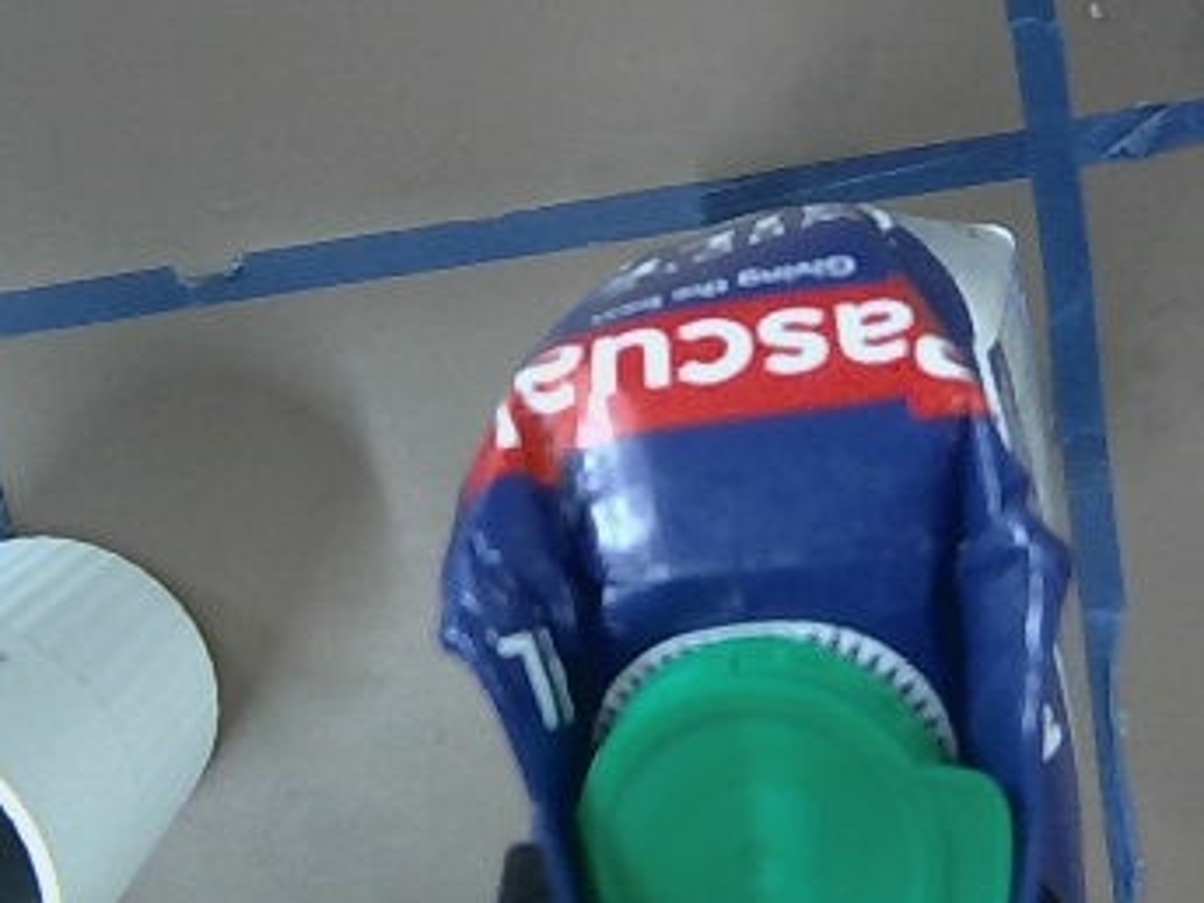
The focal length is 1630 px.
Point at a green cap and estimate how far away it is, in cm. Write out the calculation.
Position in the image: (796, 862)
Edge pixels: (590, 868), (1001, 800)
Size in the image = √((1001 − 590)² + (868 − 800)²) = 417 px
True size ≈ 3.2 cm
Depth = focal length × true size / size in the image = 1630 × 3.2 / 417 = 12.5 cm
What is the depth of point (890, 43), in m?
0.34
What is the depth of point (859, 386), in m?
0.14
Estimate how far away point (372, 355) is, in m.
0.36
